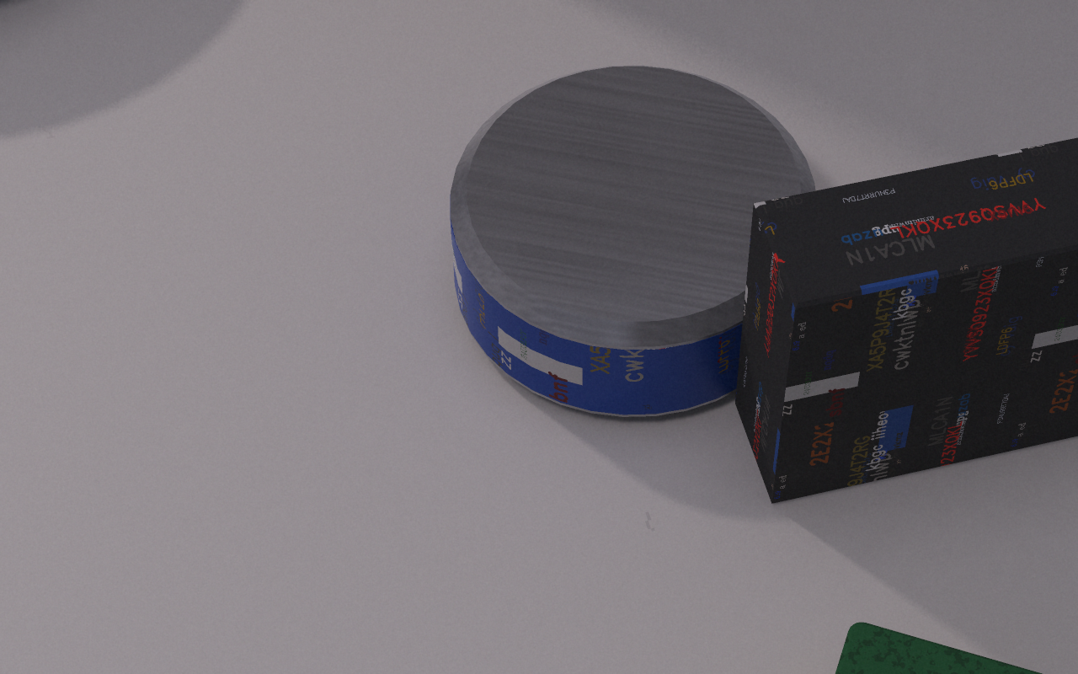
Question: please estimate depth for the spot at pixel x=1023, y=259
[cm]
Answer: About 48 cm

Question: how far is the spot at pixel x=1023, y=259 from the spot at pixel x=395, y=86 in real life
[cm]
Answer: About 19 cm

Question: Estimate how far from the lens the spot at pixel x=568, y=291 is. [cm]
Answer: About 52 cm

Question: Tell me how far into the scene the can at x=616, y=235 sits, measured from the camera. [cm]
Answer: About 53 cm

